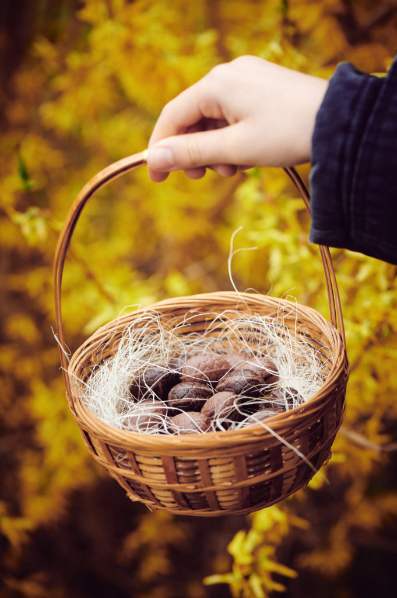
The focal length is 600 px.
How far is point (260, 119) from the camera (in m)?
0.341
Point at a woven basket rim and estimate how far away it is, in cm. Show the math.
Position in the image: (211, 437)
Opposite edges: (77, 415), (347, 360)
Apparent size = √((347 − 77)² + (415 − 360)²) = 276 px
True size ≈ 15.4 cm
Depth = focal length × true size / apparent size = 600 × 15.4 / 276 = 33.5 cm
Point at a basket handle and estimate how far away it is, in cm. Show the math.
Position in the image: (120, 171)
Opposite edges: (60, 235), (330, 259)
Apparent size = √((330 − 60)² + (259 − 235)²) = 271 px
True size ≈ 18.1 cm
Depth = focal length × true size / apparent size = 600 × 18.1 / 271 = 40.1 cm
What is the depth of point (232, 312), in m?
0.493
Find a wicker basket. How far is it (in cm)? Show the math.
Position in the image: (213, 454)
Opposite edges: (57, 245), (296, 487)
Apparent size = √((296 − 57)² + (487 − 245)²) = 340 px
True size ≈ 19.9 cm
Depth = focal length × true size / apparent size = 600 × 19.9 / 340 = 35.1 cm
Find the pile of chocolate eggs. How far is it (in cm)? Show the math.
Position in the image: (206, 394)
Opposite edges: (130, 403), (295, 390)
Apparent size = √((295 − 130)² + (403 − 390)²) = 166 px
True size ≈ 11.6 cm
Depth = focal length × true size / apparent size = 600 × 11.6 / 166 = 41.9 cm
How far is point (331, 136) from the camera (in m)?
0.316
